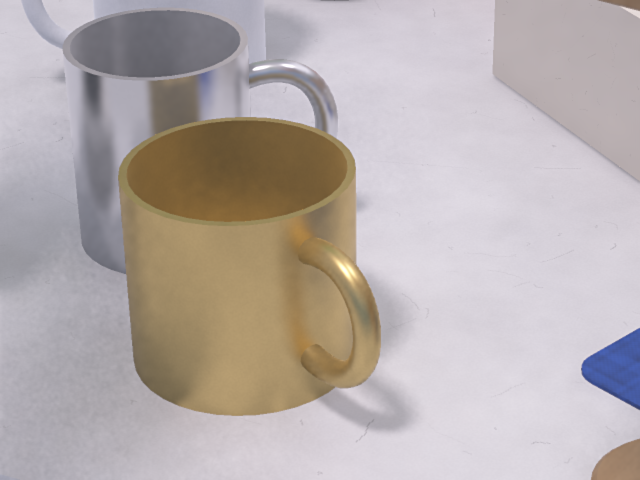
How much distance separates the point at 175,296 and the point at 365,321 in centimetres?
7.1

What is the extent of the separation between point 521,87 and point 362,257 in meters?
0.176

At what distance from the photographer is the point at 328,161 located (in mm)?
642

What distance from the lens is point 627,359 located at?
2.114 feet

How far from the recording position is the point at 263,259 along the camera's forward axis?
589 mm

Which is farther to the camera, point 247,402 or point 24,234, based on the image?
point 24,234

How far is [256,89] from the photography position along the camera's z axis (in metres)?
0.866

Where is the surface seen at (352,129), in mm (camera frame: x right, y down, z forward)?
(16, -53, 824)

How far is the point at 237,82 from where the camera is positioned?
685 mm

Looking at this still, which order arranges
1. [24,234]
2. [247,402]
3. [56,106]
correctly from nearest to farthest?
[247,402] → [24,234] → [56,106]

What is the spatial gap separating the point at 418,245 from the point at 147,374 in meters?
0.148

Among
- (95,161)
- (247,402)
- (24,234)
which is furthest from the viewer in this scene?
(24,234)

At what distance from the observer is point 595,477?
22.55 inches

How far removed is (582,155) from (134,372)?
26.0 cm

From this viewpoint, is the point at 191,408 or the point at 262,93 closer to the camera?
the point at 191,408

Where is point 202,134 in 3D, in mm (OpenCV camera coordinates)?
(-45, -40, 652)

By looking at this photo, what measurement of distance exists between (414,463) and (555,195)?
0.208 m

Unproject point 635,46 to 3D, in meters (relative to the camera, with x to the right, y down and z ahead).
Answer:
(0.138, -0.085, 0.748)

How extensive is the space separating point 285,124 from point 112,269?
111 mm

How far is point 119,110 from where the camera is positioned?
0.671 m

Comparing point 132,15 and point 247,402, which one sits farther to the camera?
point 132,15

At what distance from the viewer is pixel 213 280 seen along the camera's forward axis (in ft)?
1.943

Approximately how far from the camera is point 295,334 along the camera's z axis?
0.609 m
